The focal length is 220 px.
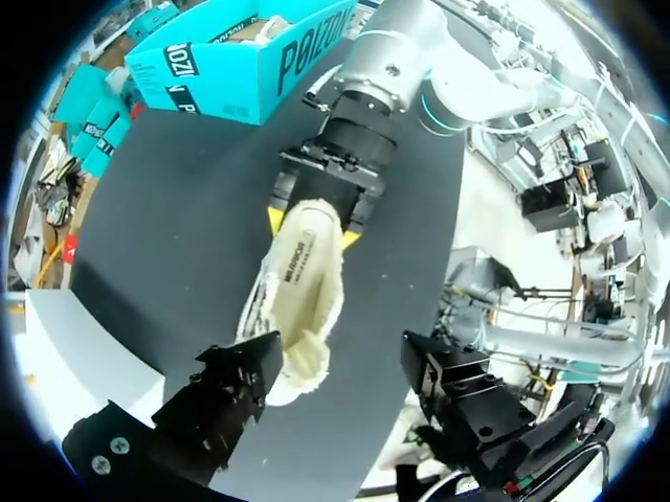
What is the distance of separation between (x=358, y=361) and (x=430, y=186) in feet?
1.06

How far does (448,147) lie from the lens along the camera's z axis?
15.79 inches

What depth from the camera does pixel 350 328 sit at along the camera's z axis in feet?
0.99

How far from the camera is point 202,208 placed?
10.18 inches

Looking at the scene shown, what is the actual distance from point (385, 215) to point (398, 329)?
178 millimetres

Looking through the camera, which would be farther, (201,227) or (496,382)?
(201,227)

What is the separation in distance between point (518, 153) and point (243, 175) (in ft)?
6.49

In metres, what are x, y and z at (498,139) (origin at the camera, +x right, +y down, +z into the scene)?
(1.530, -1.144, 1.520)

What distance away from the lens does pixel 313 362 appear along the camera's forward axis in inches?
6.93

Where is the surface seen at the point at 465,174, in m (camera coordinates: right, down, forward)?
(0.943, -0.633, 1.413)

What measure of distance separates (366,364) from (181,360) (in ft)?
0.91

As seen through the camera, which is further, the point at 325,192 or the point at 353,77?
the point at 325,192

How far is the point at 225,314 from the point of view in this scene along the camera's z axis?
0.841 ft

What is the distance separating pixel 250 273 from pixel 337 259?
0.391ft

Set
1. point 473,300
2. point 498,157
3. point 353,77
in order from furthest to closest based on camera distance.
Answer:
point 498,157, point 473,300, point 353,77

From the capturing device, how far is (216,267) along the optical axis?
259mm

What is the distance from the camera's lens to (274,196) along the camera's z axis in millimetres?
237

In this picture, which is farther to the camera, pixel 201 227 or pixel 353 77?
pixel 201 227

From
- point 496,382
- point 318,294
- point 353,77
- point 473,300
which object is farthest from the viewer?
point 473,300

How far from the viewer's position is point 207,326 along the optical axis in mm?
247

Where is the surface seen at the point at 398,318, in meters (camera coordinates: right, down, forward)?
(0.088, 0.095, 0.325)

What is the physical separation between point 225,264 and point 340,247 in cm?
15.3

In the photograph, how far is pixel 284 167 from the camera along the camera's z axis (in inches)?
9.25
